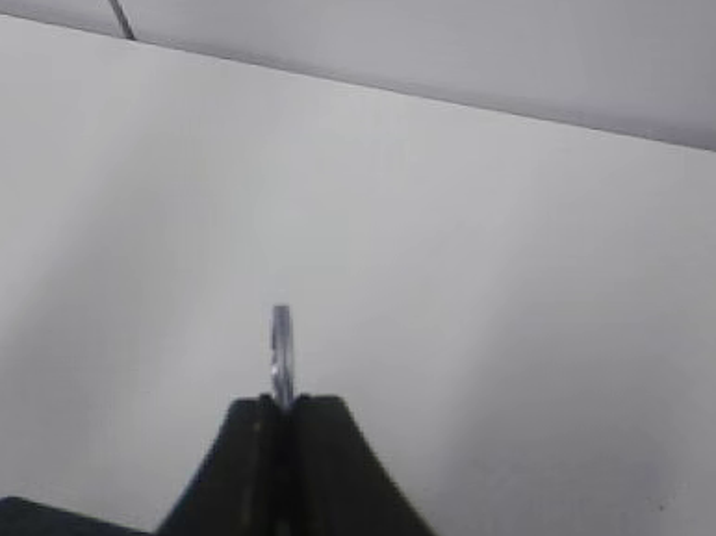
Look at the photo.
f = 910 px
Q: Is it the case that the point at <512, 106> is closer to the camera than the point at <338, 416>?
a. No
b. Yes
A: a
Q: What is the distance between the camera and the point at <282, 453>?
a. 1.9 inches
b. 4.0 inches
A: b
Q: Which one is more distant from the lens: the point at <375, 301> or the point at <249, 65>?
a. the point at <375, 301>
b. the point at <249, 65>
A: b
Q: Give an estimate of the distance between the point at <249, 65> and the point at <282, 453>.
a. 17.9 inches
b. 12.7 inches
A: b
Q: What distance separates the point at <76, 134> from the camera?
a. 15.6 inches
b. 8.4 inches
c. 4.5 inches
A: a
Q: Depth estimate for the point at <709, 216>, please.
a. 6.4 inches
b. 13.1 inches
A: b
